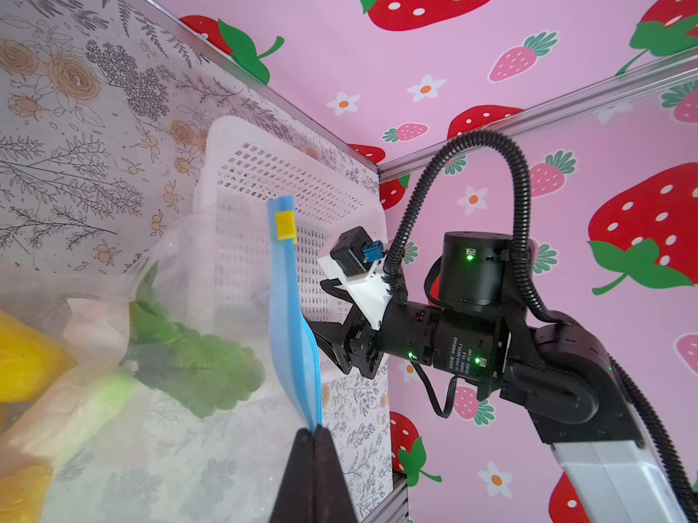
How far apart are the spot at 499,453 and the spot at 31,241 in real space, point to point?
Close to 0.81 metres.
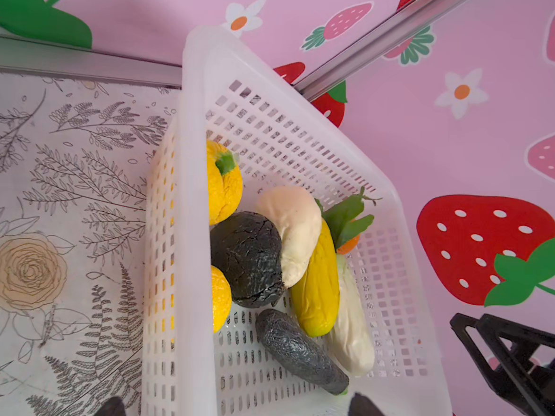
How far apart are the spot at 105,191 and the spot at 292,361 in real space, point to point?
Close to 0.21 metres.
